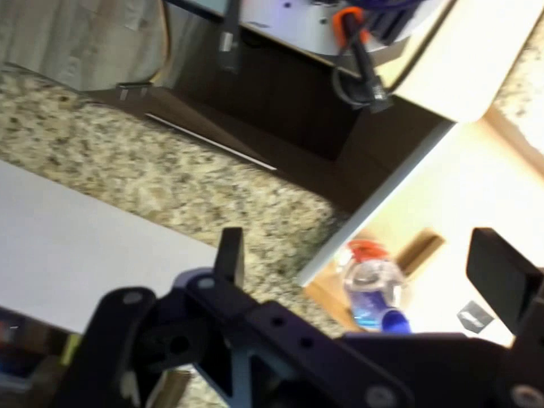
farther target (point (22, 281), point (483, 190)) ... Point (483, 190)
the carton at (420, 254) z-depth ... 23 in
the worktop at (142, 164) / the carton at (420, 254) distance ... 16 in
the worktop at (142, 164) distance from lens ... 21 in
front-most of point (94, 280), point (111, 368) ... Point (111, 368)
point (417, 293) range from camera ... 23 in
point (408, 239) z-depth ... 22 in
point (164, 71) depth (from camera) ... 51 in
